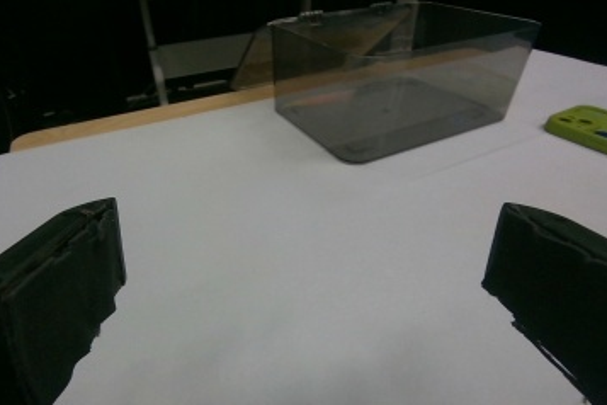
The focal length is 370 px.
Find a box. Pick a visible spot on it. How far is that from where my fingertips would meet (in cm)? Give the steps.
Where the fingertips would meet: pixel (304, 222), depth ~ 11.2 cm
Box: pixel (402, 77), depth ~ 30.3 cm
Forward = object depth - fingertip depth = 30.3 - 11.2 = 19.1 cm
Right of the fingertips ~ 9.9 cm
Down from the fingertips ~ -10.8 cm
Distance = sqrt(forward**2 + right**2 + down**2) = sqrt(19.1**2 + 9.9**2 + (-10.8)**2) = 24.1 cm
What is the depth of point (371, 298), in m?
0.221
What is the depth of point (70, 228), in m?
0.069
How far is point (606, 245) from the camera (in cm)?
6.6
